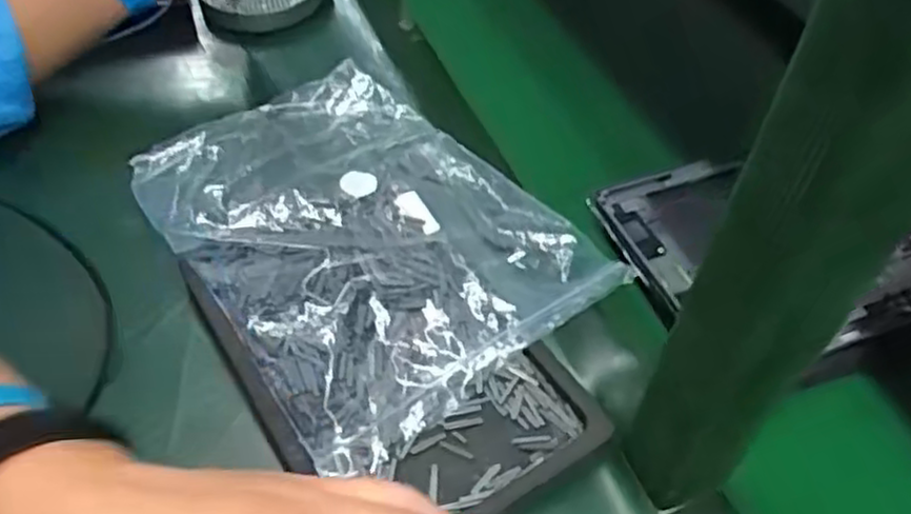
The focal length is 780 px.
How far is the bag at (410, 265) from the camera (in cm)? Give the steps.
Endpoints: (202, 123), (439, 424)
Real span: about 24.9 cm
Apparent span = sqrt((439 - 202)^2 + (424 - 123)^2) = 383 px
Distance = focal length * real span / apparent span = 780 * 24.9 / 383 = 50.7 cm
